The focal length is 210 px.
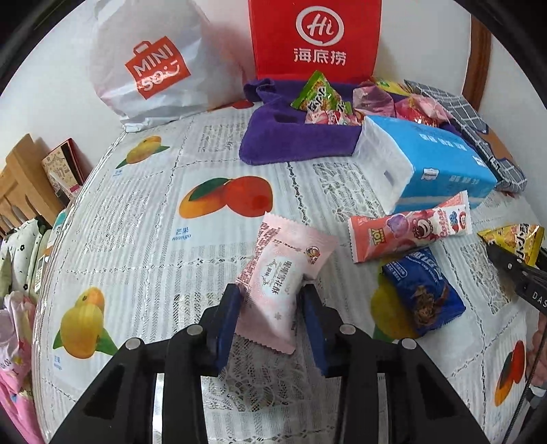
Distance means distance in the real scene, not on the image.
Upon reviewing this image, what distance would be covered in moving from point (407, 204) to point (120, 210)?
0.882ft

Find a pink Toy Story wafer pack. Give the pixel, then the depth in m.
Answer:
(410, 232), 0.125 m

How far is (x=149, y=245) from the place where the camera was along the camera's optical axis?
151 mm

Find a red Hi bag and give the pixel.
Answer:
(315, 38)

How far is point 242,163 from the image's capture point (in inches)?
8.02

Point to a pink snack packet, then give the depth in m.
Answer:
(284, 273), 0.108 m

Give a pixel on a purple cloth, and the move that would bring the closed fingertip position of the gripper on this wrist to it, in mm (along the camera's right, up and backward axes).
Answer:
[291, 137], offset (20, 131, -54)

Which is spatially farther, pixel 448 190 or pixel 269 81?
pixel 269 81

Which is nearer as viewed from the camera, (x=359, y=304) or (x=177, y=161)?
(x=359, y=304)

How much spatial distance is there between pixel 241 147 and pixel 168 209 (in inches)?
3.75

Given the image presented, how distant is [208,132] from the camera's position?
25.1cm

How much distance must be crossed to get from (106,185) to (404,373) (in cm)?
32.1

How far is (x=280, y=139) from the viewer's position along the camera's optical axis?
0.186 meters

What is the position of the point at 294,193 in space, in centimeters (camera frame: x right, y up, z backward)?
(2.1, 3.8, -17.6)

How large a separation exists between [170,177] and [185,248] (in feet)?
0.321

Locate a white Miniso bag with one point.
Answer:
(154,65)

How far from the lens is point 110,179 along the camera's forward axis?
0.694ft

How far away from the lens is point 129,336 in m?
0.108

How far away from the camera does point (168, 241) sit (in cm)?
15.2

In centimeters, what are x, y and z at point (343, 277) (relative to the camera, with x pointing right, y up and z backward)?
(4.8, -2.6, -13.1)

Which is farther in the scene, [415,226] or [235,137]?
[235,137]

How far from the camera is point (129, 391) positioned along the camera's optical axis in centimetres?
3.9

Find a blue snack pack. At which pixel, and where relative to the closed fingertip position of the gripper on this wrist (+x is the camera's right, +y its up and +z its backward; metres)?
(424,290), offset (0.099, 0.001, 0.025)
